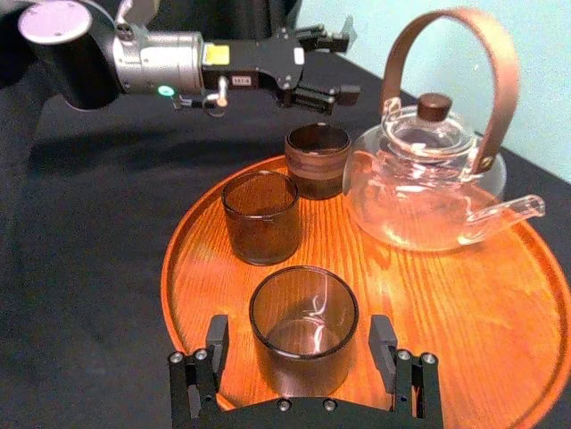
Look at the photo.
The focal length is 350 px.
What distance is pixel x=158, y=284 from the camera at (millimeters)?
The depth is 307 mm.
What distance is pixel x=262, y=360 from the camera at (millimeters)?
The depth is 213 mm.
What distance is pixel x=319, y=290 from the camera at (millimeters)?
The depth is 242 mm.
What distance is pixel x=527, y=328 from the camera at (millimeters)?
The depth is 256 mm.
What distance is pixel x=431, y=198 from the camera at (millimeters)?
The depth is 282 mm.
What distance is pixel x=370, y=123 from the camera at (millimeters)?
The depth is 530 mm.
